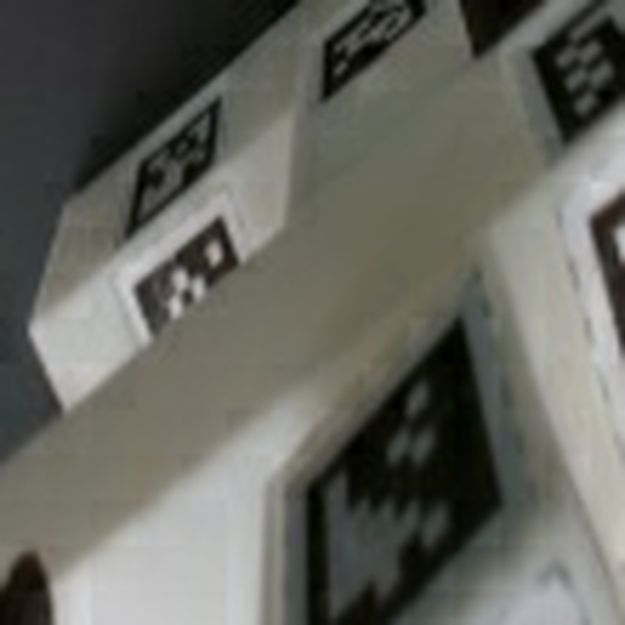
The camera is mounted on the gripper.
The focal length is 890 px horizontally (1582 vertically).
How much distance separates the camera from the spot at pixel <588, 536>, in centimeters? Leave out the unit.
6.8
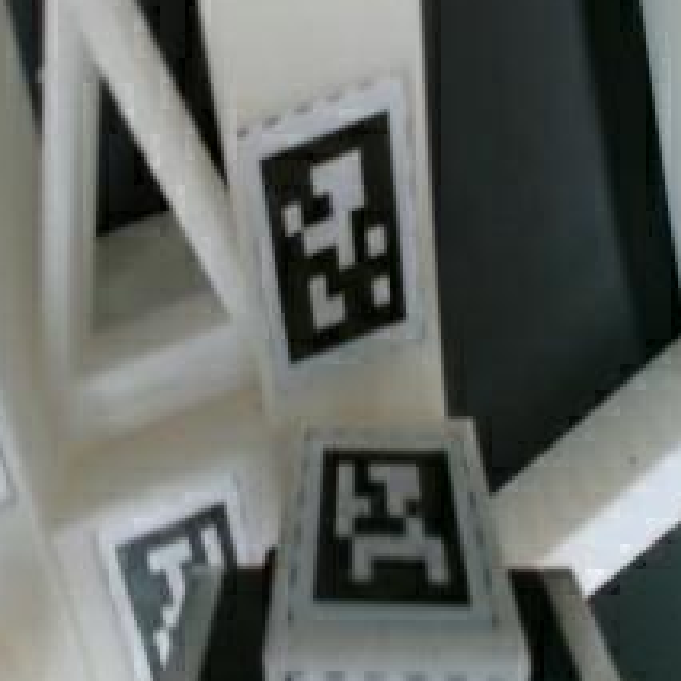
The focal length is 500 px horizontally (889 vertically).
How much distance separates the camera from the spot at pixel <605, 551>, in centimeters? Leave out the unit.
19.2
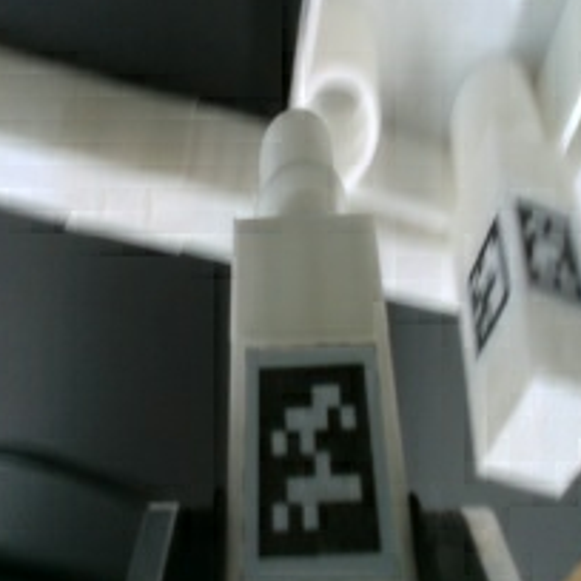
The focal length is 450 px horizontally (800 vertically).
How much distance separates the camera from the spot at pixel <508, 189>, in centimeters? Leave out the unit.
16.2
